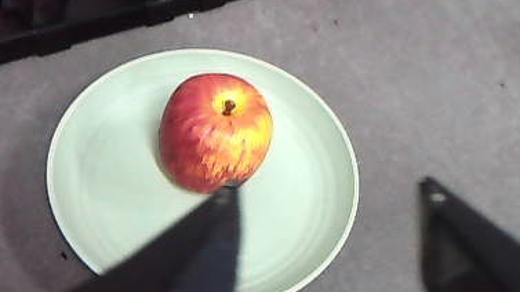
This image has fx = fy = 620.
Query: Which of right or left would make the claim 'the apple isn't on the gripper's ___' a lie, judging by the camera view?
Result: Left.
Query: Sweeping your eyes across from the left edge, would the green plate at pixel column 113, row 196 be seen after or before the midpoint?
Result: Before.
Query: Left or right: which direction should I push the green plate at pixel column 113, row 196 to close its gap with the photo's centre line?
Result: Right.
